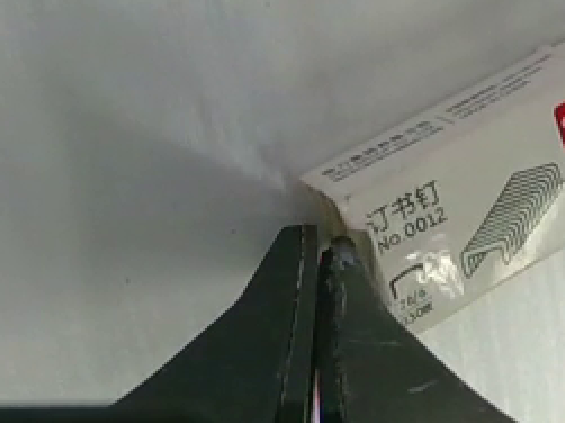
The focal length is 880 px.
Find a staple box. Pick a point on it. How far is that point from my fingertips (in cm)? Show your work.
Where the fingertips would meet: pixel (314, 258), depth ~ 14.9 cm
Staple box: pixel (476, 201), depth ~ 14.3 cm
Ahead = object depth - fingertip depth = 14.3 - 14.9 = -0.6 cm
Right of the fingertips ~ 2.6 cm
Down from the fingertips ~ -1.0 cm
Straight-line distance = sqrt(ahead**2 + right**2 + down**2) = sqrt((-0.6)**2 + 2.6**2 + (-1.0)**2) = 2.8 cm
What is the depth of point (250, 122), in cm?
14.0
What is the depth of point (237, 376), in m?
0.09
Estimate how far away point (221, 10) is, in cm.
13.2
